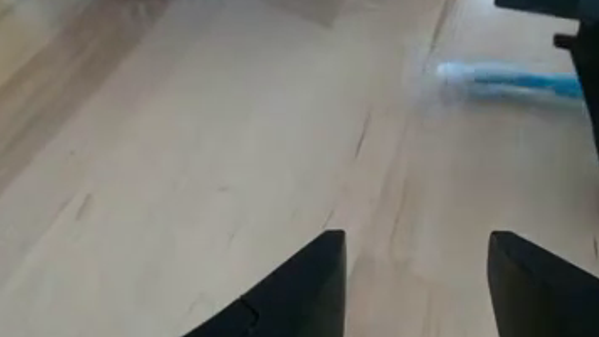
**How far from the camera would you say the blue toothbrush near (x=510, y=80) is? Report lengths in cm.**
24.3cm.

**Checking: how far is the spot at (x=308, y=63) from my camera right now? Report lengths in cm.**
23.8cm.

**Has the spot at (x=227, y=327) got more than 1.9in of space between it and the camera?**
Yes.

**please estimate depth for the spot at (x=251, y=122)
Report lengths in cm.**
21.3cm.

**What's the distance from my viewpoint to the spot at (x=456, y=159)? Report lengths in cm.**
21.8cm.

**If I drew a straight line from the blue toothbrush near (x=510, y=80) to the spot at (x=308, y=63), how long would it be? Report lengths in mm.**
94mm.

